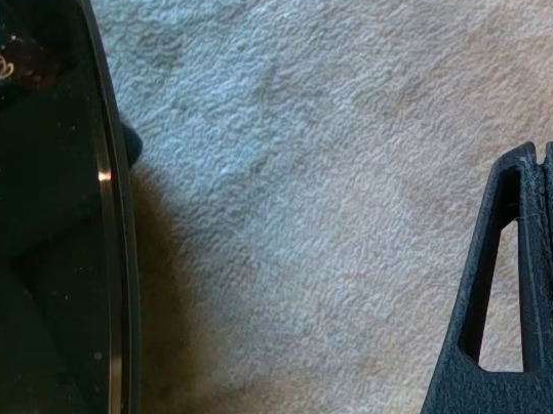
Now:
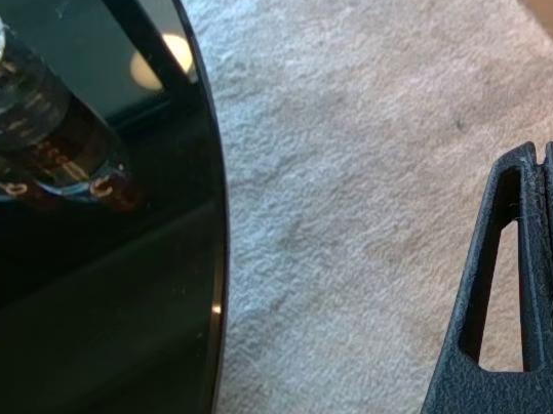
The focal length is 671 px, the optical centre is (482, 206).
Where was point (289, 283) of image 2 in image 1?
[269, 142]
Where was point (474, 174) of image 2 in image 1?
[482, 8]
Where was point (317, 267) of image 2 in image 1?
[300, 123]
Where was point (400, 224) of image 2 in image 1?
[395, 70]
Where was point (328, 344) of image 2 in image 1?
[319, 212]
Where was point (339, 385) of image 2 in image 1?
[333, 257]
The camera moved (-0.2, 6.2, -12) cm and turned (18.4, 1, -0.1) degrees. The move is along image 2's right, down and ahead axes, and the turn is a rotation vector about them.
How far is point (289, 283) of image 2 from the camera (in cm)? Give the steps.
In image 1: (269, 142)
Lens distortion: small
Without the rotation = (269, 142) rotated by (-18.4, -1, 0.1) degrees = (251, 360)
Parallax in y = 360 - 283 = 77 px
Pixels from centre = 360 - 206 = 154 px
Depth = (focal length * move down - pixels from centre * move ahead) / parallax = (671 * 6.2 - 154 * (-12)) / 77 = (4160.2 - (-1848)) / 77 = 6008.2 / 77 = 78.0 cm
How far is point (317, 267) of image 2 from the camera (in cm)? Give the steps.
In image 1: (300, 123)
Lens distortion: small
Without the rotation = (300, 123) rotated by (-18.4, -1, 0.1) degrees = (285, 340)
Parallax in y = 340 - 267 = 73 px
Pixels from centre = 340 - 206 = 134 px
Depth = (focal length * move down - pixels from centre * move ahead) / parallax = (671 * 6.2 - 134 * (-12)) / 73 = (4160.2 - (-1608)) / 73 = 5768.2 / 73 = 79.0 cm
